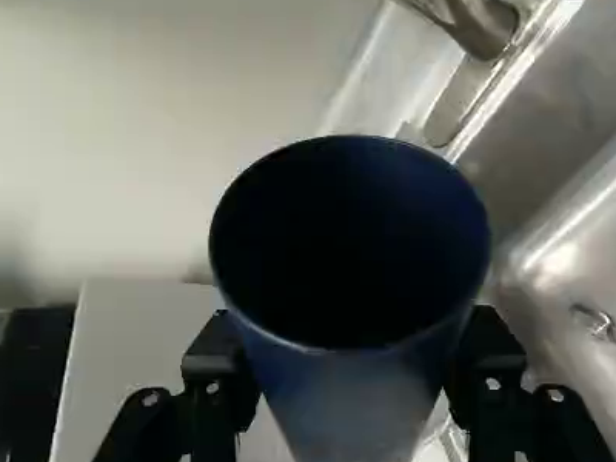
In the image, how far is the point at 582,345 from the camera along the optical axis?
0.42m

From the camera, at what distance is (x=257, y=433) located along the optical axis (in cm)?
46.0

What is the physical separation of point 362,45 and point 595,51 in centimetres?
24.1

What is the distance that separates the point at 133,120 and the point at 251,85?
0.14 metres

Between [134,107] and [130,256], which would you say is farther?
[130,256]

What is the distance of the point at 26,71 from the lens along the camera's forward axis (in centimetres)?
39.5

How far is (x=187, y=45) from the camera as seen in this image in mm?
405

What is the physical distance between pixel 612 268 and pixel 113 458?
1.689 feet

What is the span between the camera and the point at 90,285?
0.51 meters

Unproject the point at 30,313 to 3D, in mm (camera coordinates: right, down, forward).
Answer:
(-345, 102, 501)

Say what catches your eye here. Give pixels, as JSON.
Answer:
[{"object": "dark blue cup", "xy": [351, 427]}]

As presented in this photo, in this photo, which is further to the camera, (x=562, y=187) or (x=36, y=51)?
(x=562, y=187)

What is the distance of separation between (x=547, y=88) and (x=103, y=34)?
44.7 cm

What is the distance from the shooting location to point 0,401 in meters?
0.42

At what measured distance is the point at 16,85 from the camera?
402 millimetres

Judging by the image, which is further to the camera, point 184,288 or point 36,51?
point 184,288

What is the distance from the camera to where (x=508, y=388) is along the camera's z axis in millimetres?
120

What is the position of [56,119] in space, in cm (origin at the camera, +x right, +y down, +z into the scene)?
(-27.5, -12.4, 43.4)
